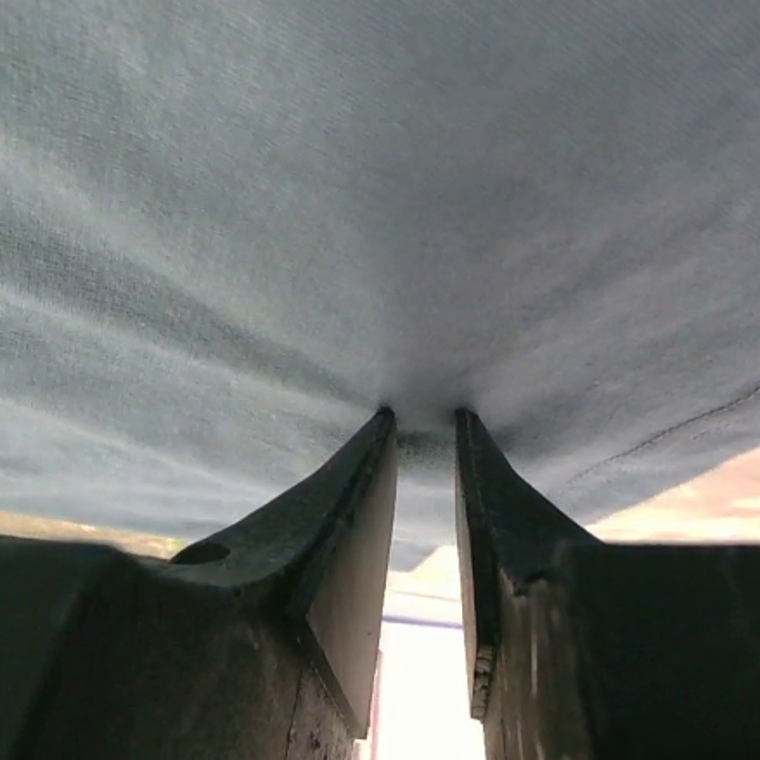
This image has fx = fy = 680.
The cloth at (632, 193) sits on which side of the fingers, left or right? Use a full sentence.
The side of the gripper that the cloth at (632, 193) is on is the right.
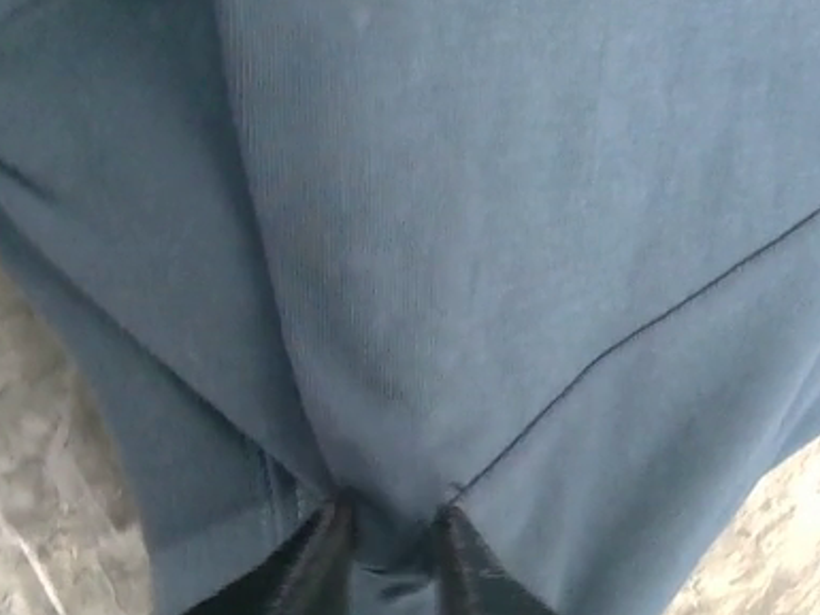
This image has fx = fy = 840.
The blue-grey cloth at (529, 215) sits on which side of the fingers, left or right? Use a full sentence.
The side of the gripper that the blue-grey cloth at (529, 215) is on is the right.
